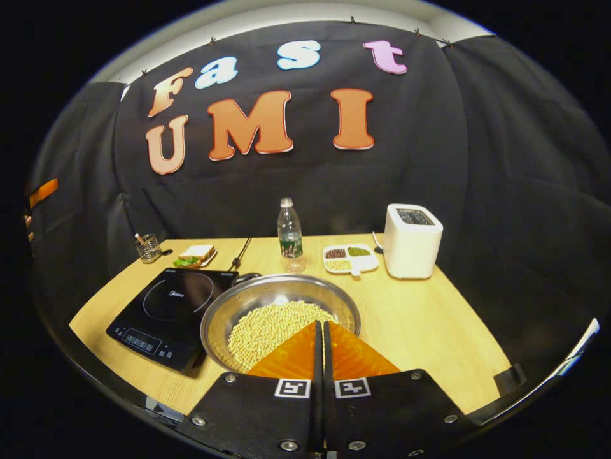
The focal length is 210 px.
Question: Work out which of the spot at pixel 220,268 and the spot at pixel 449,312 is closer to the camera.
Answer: spot at pixel 449,312

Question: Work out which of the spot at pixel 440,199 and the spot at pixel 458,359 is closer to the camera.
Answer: spot at pixel 458,359

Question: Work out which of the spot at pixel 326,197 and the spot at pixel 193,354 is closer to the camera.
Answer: spot at pixel 193,354

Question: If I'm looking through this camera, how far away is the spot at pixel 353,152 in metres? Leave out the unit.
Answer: 0.729

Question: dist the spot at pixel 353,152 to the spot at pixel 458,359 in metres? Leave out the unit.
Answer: 0.799

